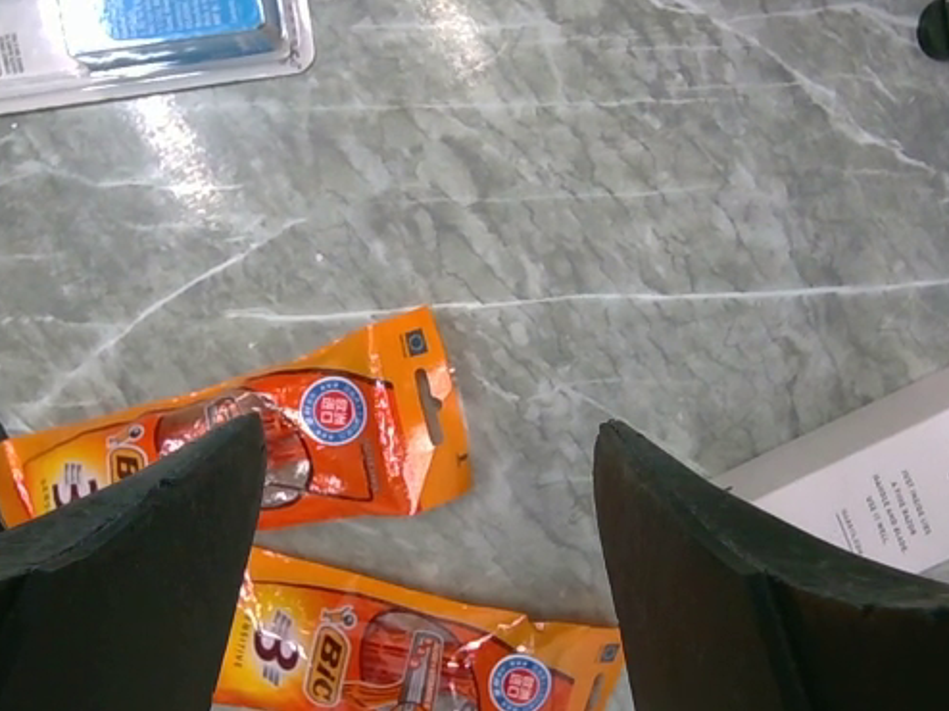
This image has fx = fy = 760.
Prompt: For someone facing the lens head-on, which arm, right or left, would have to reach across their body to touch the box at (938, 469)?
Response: right

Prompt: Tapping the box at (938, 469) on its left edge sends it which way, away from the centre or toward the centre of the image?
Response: away from the centre

